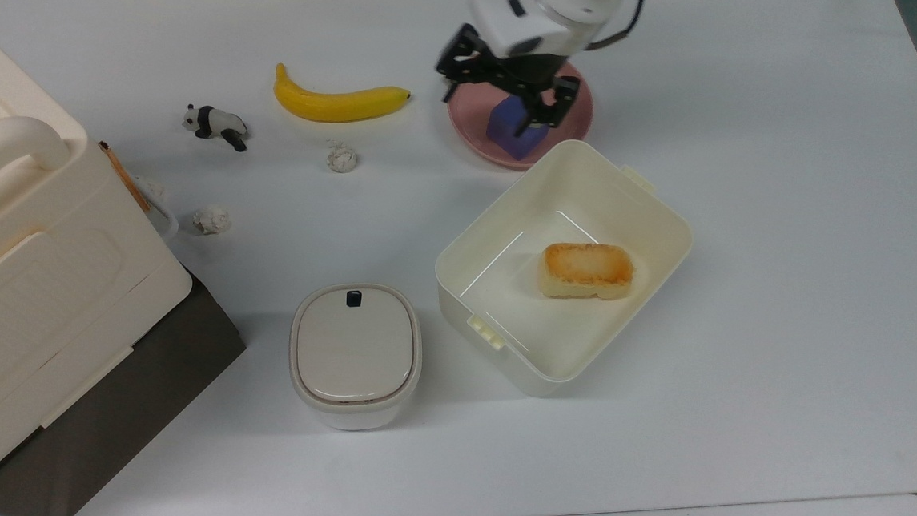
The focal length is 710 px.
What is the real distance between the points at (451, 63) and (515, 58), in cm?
8.9
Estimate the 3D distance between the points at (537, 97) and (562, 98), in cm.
3.3
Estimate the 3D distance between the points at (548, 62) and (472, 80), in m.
0.104
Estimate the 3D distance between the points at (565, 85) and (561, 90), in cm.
0.6
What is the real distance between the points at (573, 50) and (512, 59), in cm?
6.3
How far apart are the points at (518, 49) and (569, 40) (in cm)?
5.0
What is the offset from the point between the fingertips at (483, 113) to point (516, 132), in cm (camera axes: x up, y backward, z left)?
-2.3, 0.6, -3.8
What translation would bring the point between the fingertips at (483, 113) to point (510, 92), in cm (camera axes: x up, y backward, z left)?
1.3, 6.0, -2.4
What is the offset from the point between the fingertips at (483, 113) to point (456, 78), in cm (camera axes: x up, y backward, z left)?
2.9, 5.3, 3.4
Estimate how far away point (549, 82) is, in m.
0.740
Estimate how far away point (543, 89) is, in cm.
75.0
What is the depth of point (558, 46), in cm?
64.7
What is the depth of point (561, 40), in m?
0.639
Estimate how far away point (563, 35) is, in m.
0.633
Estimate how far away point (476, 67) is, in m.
0.767
